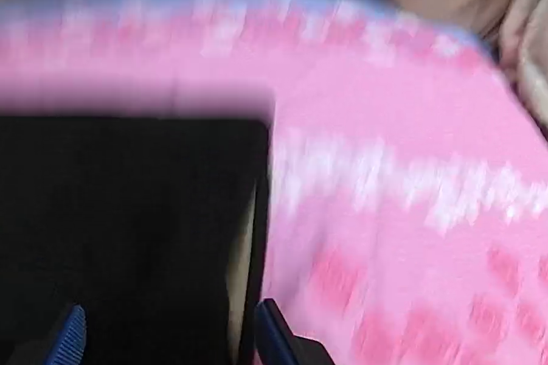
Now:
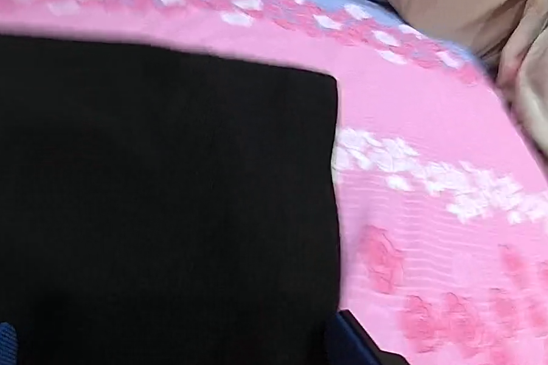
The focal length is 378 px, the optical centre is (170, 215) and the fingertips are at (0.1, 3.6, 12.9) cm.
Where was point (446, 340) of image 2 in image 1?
[411, 354]
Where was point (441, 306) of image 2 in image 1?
[408, 318]
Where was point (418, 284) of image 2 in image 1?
[383, 295]
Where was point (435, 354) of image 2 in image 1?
out of view
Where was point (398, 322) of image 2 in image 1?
[355, 336]
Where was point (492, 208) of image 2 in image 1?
[483, 204]
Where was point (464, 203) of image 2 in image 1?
[448, 202]
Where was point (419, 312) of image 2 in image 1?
[380, 325]
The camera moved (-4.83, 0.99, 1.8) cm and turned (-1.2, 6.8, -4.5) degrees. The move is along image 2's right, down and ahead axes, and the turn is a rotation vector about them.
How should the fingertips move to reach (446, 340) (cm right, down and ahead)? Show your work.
In image 1: (411, 354)
Lens distortion: too large to triangulate
Estimated depth ≈ 15.4 cm
Right of the camera ≈ 14.8 cm
Down from the camera ≈ 6.7 cm
From the fingertips = (right, down, depth) - fingertips = (14.8, 6.7, 15.4) - (0.1, 3.6, 12.9) = (14.7, 3.1, 2.5) cm
Between the fingers? no
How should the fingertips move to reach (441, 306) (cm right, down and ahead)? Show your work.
In image 1: (408, 318)
Lens distortion: too large to triangulate
Estimated depth ≈ 16.6 cm
Right of the camera ≈ 15.1 cm
Down from the camera ≈ 5.1 cm
From the fingertips = (right, down, depth) - fingertips = (15.1, 5.1, 16.6) - (0.1, 3.6, 12.9) = (15.0, 1.5, 3.7) cm
Between the fingers? no
